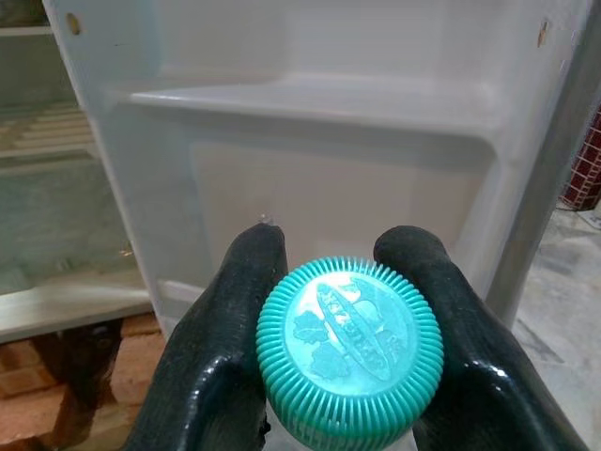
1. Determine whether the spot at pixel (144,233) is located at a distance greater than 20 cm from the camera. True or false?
true
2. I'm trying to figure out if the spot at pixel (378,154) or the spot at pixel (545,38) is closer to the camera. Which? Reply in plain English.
The spot at pixel (545,38) sits closer.
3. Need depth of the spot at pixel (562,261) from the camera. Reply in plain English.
106.5 cm.
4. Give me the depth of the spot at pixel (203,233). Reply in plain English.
It's 45.0 cm away.
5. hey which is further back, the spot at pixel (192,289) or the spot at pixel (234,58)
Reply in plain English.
The spot at pixel (192,289) is further away.
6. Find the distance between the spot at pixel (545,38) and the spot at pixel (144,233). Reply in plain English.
Roughly 38.8 cm in a straight line.
